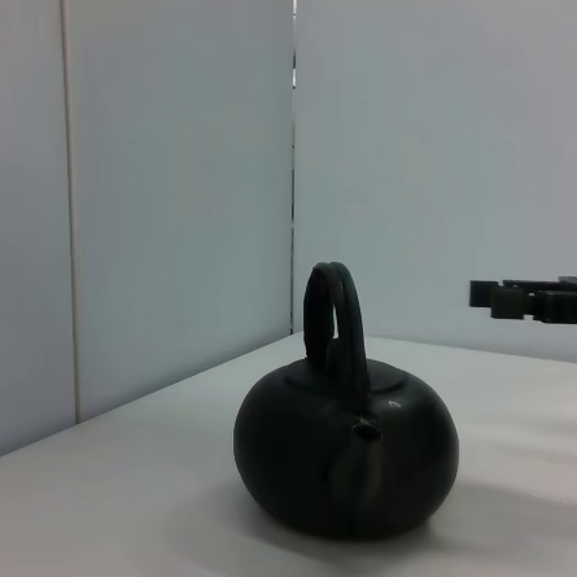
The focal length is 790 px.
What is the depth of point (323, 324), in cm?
50.6
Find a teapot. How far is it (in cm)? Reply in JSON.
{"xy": [345, 445], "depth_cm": 43.8}
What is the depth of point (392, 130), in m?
0.910
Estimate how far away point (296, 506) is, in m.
0.455
